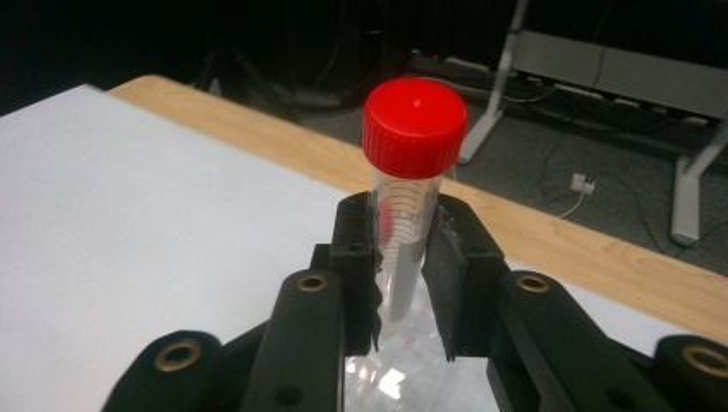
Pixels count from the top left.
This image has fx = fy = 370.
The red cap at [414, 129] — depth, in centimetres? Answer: That's 5.8 cm.
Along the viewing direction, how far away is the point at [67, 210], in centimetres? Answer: It's roughly 35.2 cm from the lens.
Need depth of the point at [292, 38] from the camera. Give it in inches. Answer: Somewhere near 56.8 in.
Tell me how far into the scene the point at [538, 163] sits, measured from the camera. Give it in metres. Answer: It's about 1.448 m away.
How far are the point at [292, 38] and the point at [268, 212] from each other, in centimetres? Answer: I'd say 128.1 cm.
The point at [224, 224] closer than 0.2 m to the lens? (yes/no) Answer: No.
